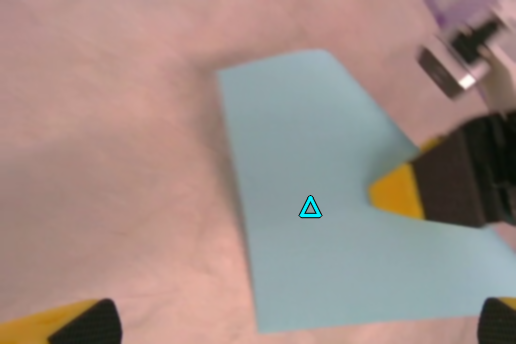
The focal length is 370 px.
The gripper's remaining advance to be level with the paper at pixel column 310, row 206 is 15.5 cm.
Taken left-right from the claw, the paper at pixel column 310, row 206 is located 1.0 cm right.
